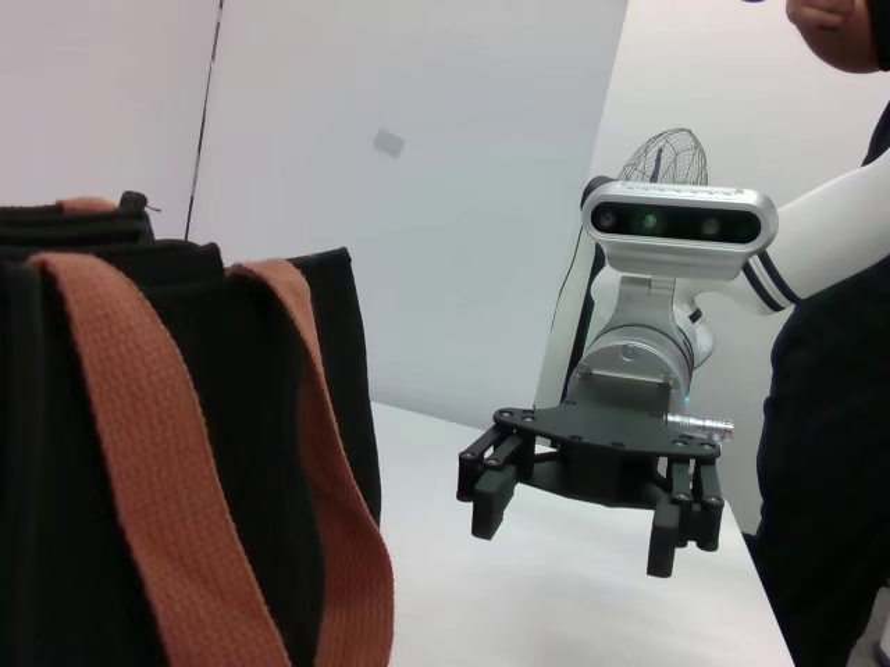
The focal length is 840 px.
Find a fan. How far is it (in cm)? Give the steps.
Location: (672, 156)
Edges: (634, 153), (705, 157)
Span in the image = √((705 - 634)² + (157 - 153)²) = 71 px
Real span ≈ 17.2 cm
Depth = focal length · real span / span in the image = 840 · 17.2 / 71 = 203.5 cm
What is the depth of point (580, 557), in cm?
58.1
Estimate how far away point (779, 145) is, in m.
2.085
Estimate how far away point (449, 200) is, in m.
0.873
